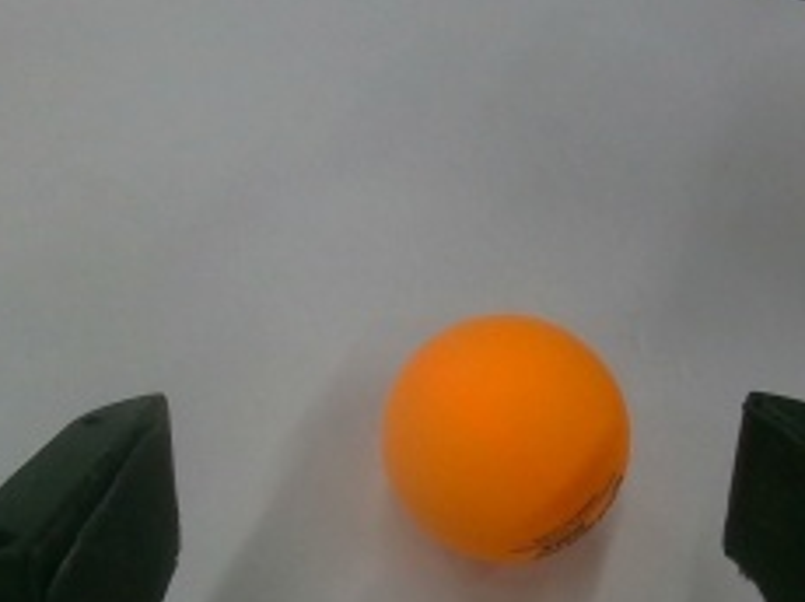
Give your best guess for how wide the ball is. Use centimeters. roughly 3.8 cm
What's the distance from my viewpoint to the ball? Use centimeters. roughly 11.0 cm
